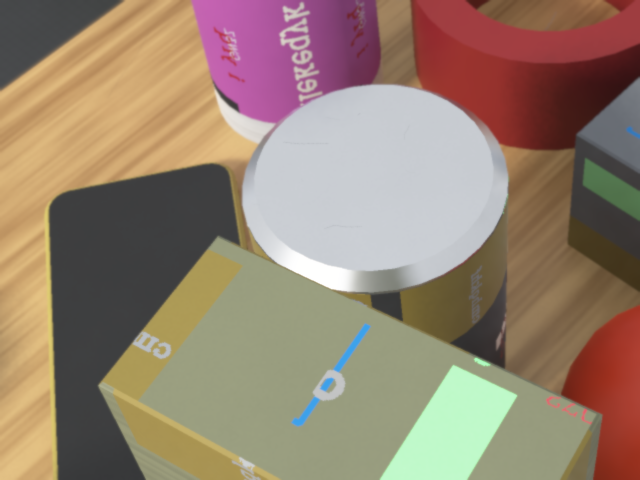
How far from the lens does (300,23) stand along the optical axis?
44.3cm

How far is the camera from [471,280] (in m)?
0.34

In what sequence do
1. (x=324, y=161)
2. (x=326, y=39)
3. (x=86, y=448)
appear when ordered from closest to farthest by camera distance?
(x=324, y=161)
(x=86, y=448)
(x=326, y=39)

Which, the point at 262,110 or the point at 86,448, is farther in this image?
the point at 262,110

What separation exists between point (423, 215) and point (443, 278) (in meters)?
0.02

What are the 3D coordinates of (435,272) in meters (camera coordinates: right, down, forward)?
(0.030, 0.008, 0.324)

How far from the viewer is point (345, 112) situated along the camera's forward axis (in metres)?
0.36

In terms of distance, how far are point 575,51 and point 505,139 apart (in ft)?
0.17

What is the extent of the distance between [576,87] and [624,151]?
6.2 centimetres

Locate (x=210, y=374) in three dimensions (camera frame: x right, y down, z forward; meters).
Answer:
(-0.020, 0.025, 0.226)

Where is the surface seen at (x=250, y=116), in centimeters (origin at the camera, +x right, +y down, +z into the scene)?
(-2.7, -4.8, 48.7)

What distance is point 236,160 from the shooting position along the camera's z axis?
1.627ft

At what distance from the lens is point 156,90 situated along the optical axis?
52.4 centimetres

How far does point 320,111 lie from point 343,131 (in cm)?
1.1

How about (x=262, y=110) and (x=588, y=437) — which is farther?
(x=262, y=110)

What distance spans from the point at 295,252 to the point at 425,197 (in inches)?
1.51

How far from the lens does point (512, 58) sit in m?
0.45

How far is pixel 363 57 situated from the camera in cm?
47.6

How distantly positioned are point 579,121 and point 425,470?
0.28 m

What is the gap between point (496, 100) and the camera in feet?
1.53

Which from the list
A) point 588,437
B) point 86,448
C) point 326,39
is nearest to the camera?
point 588,437

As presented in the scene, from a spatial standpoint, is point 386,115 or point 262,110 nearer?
point 386,115

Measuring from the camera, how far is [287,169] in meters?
0.35
